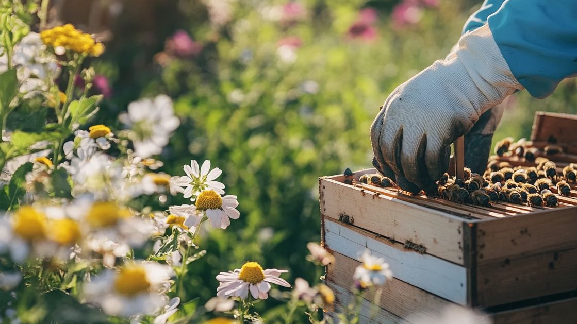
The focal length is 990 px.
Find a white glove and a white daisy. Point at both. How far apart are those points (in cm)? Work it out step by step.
White glove: pixel (439, 110), depth ~ 98.6 cm
White daisy: pixel (130, 288), depth ~ 73.0 cm
Difference in the image plane ~ 29.3 cm
Depth difference = 98.6 - 73.0 = 25.6 cm
Straight-line distance = sqrt(difference in the image plane**2 + depth difference**2) = sqrt(29.3**2 + 25.6**2) = 38.9 cm
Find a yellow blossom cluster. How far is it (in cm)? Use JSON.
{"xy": [71, 40], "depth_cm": 96.9}
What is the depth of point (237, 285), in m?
0.90
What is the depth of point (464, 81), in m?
1.01
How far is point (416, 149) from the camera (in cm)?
98.6
